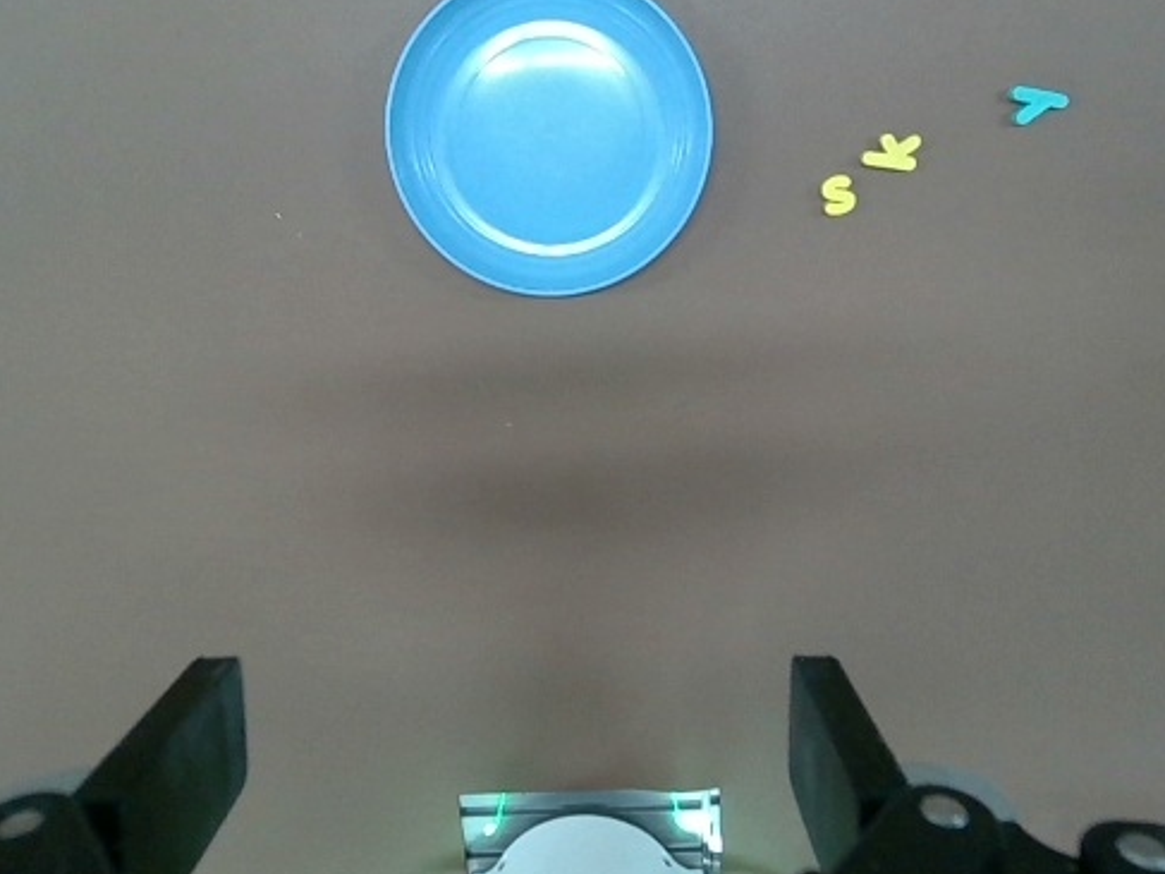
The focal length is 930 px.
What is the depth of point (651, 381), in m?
0.616
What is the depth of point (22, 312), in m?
0.615
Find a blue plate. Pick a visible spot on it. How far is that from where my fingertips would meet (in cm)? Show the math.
Where the fingertips would meet: at (521, 677), depth ~ 16.4 cm
Blue plate: at (549, 111), depth ~ 57.4 cm
Forward = object depth - fingertip depth = 57.4 - 16.4 = 41.0 cm
Right of the fingertips ~ -0.8 cm
Down from the fingertips ~ -19.5 cm
Total distance = sqrt(forward**2 + right**2 + down**2) = sqrt(41.0**2 + (-0.8)**2 + (-19.5)**2) = 45.4 cm
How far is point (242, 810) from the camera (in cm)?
69.8
